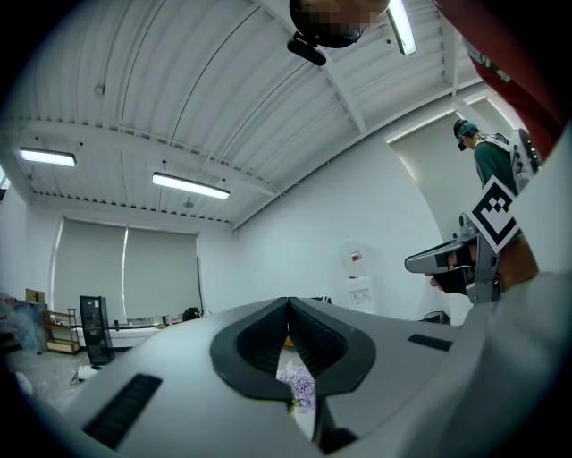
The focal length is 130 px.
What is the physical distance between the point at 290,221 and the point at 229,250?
1.943 m

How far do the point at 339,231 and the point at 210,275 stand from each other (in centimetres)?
299.5

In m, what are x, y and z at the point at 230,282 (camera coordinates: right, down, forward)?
(-1.440, 1.346, 3.197)

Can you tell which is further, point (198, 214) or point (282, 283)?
point (198, 214)

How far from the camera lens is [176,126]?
3.842 ft

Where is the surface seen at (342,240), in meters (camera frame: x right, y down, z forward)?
(0.821, 0.153, 1.889)

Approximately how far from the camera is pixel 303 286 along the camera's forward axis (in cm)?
225.2

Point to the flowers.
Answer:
[298,387]

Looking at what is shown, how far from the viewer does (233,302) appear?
308.3 cm

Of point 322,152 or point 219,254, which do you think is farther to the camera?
point 219,254

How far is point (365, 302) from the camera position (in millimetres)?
1336

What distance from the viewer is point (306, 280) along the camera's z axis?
222.8 cm

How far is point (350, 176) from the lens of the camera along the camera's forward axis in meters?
1.864

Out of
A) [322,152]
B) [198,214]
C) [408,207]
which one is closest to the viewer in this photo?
[408,207]

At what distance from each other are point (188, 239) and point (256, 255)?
1714 millimetres

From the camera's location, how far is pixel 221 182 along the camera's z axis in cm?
254.7

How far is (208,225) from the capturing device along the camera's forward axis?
319.2 cm

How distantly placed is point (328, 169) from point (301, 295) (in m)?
2.226
